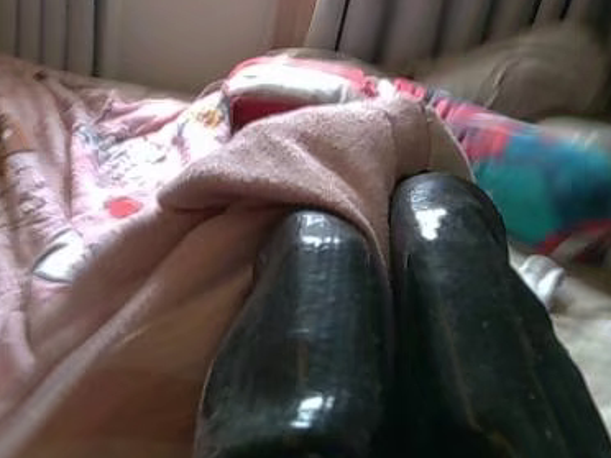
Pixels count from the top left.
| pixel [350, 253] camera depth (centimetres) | 7.1 |
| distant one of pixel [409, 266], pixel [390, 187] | pixel [390, 187] |
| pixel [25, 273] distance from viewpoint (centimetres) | 78.6 |
